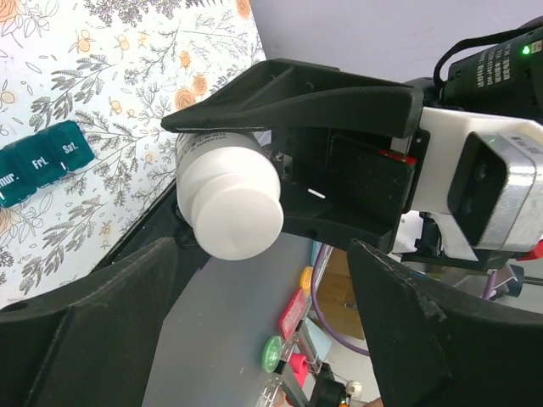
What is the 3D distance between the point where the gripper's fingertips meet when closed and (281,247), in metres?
0.579

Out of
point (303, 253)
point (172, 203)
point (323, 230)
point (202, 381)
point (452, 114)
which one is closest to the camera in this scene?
point (452, 114)

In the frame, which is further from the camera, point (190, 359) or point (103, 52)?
point (190, 359)

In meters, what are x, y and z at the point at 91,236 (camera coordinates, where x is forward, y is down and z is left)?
(0.339, 0.031, 0.178)

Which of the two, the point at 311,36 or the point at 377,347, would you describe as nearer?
the point at 377,347

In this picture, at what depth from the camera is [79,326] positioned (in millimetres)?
71

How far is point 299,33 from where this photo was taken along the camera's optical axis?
58.9 cm

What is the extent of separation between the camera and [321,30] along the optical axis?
572 millimetres

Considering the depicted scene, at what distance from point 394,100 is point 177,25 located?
0.363 m

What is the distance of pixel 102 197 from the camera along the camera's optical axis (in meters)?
0.345

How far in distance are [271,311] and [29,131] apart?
1.833 ft

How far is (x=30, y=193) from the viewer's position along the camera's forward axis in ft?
0.864

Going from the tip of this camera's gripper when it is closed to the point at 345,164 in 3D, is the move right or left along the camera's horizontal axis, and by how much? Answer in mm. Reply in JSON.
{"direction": "right", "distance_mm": 48}

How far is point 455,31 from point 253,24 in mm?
315

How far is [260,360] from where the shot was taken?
686 mm

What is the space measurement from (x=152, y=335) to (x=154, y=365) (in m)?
0.367

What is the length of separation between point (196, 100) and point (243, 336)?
0.423 metres

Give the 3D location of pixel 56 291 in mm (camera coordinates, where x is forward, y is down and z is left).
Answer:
(86, 22, 55)

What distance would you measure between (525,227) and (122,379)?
0.507ft

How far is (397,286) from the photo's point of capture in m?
0.093

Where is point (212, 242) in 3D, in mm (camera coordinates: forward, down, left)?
(142, 15, 22)

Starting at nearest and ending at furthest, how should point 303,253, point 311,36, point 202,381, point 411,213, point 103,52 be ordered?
point 103,52 < point 411,213 < point 202,381 < point 311,36 < point 303,253

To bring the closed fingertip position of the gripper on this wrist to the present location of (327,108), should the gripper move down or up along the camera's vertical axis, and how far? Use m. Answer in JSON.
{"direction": "up", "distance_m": 0.065}

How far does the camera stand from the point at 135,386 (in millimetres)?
102

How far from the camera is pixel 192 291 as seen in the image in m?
0.482

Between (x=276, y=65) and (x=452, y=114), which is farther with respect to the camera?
(x=276, y=65)

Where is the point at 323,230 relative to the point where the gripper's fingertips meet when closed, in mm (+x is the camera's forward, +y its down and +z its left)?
(47, -4, -36)
